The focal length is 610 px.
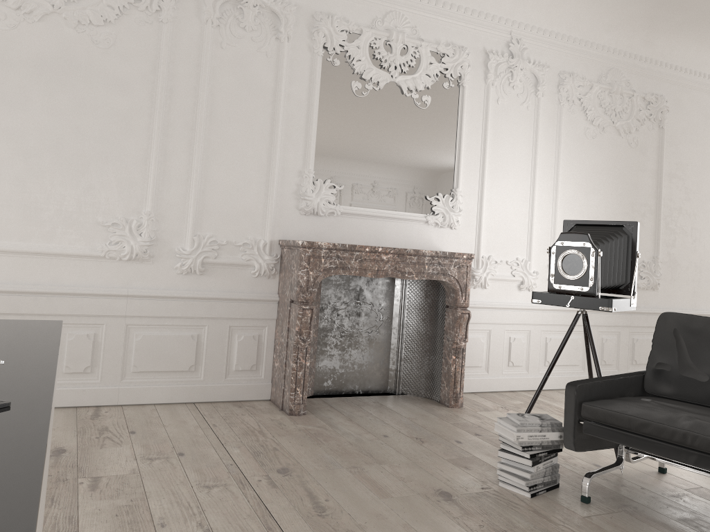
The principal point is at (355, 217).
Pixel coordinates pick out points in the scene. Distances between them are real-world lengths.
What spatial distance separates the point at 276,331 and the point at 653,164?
445 cm

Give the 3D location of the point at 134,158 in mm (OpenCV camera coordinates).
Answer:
(-1572, -414, 4363)

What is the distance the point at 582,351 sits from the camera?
239 inches

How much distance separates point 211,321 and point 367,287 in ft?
4.49

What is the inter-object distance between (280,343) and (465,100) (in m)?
2.69

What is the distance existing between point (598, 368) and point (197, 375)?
277 centimetres

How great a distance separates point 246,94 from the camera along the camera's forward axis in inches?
186

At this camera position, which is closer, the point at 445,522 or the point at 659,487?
the point at 445,522

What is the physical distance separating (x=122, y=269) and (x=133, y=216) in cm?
38

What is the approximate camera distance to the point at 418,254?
4767 mm

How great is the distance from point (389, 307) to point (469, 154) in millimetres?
1560

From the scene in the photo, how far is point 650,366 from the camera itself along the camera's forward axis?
142 inches

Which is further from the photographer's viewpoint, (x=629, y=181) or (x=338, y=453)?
(x=629, y=181)

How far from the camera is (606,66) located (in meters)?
6.28

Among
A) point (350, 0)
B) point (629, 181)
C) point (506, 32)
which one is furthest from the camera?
point (629, 181)

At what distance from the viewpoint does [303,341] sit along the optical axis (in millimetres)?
4369

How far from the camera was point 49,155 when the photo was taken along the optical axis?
414 cm

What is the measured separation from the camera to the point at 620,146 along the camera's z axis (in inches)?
250

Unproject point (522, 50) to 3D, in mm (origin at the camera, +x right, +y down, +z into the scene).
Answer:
(1587, -1575, 5807)

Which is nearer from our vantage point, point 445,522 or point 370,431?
point 445,522

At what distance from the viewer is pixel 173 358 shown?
4.43 metres

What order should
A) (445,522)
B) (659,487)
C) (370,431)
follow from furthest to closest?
(370,431), (659,487), (445,522)

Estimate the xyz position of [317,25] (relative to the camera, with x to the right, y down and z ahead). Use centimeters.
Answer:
(-30, -153, 492)
